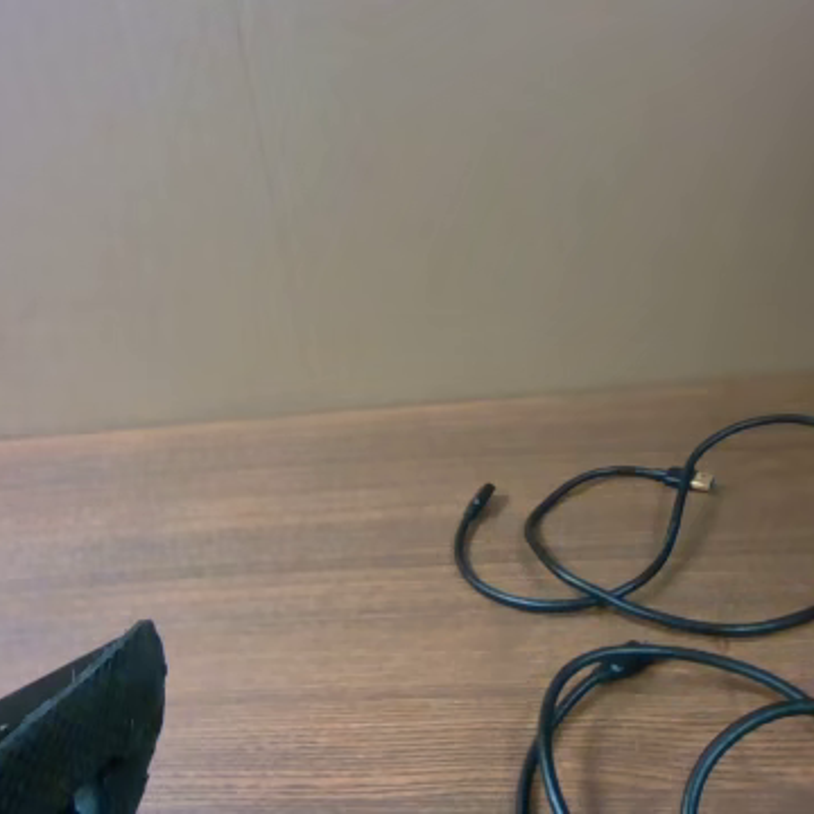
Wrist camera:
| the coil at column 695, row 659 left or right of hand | right |
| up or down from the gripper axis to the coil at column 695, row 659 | down |
